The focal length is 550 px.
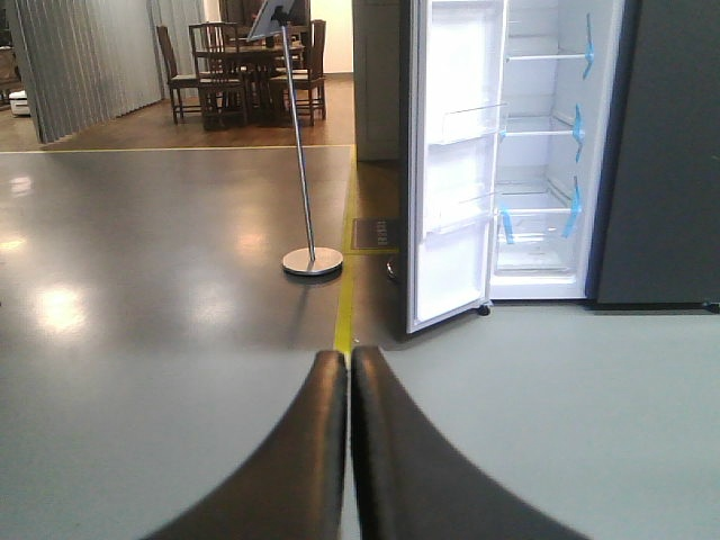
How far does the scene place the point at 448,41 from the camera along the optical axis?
150.5 cm

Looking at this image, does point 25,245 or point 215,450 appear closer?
point 215,450

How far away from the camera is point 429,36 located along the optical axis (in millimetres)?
1440

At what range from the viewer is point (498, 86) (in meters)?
1.627

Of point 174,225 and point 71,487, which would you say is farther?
point 174,225

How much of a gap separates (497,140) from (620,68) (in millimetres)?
419

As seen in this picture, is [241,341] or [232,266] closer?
[241,341]

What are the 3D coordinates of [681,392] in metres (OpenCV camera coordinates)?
(0.917, 0.400, 1.542)

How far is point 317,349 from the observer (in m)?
1.824

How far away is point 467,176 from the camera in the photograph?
1.711 meters

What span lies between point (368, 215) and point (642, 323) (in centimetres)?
150.4

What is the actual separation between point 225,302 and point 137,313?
327 mm

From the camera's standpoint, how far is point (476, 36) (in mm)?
1555

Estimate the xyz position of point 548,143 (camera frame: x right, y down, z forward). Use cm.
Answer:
(80.4, -41.6, 223.9)

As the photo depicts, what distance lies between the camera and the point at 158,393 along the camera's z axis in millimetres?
1654

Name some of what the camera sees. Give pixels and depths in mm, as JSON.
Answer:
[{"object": "door", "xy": [456, 190], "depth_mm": 1700}]

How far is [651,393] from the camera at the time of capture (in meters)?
1.547

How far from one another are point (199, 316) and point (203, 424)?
2.052ft
